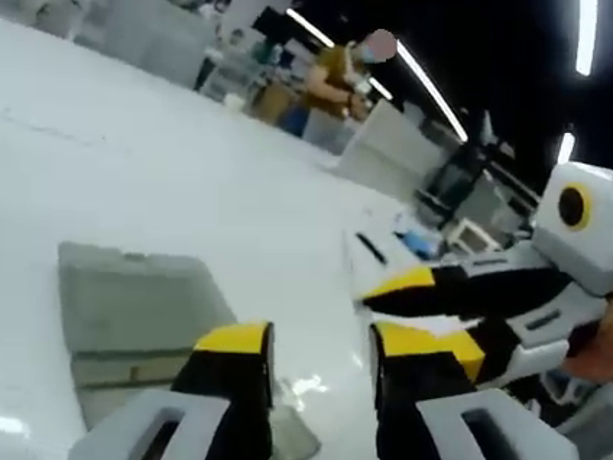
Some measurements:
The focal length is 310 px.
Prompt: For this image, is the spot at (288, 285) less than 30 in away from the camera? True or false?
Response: true

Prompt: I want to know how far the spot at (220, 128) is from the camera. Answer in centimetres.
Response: about 85.0 cm

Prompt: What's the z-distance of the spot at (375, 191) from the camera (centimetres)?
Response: about 148.1 cm

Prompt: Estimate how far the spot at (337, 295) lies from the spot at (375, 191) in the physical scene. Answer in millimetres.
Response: about 1058 mm

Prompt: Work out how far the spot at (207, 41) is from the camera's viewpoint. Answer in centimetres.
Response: about 106.4 cm

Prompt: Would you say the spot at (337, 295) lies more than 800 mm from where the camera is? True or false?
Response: false

